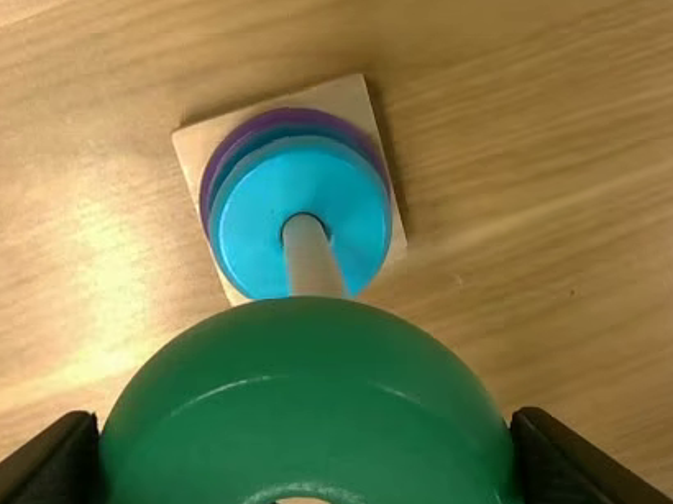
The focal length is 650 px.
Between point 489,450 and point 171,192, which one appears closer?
point 489,450

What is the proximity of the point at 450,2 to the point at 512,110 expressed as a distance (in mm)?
57

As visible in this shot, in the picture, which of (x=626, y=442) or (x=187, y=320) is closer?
(x=187, y=320)

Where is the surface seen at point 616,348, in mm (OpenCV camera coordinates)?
(142, 49, 339)

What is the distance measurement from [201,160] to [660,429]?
0.920ft

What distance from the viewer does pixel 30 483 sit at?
2.62 inches

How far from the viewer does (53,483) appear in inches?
2.63

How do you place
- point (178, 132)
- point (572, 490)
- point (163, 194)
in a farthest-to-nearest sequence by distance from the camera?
point (163, 194) > point (178, 132) > point (572, 490)

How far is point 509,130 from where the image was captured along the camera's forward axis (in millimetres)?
297

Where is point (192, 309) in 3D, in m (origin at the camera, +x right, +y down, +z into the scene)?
(-0.069, 0.027, 0.307)

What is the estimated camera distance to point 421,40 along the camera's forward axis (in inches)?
11.02

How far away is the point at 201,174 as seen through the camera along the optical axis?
10.56 inches

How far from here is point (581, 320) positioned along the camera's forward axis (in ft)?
1.09

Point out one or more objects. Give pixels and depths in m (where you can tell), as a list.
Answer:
- dark green ring [307,376]
- light blue ring [256,220]
- upright peg [307,256]: 0.185 m

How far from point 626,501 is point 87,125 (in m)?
0.26

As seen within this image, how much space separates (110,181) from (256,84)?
0.260ft

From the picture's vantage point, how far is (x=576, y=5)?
0.28 metres

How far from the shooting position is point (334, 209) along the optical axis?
219 mm
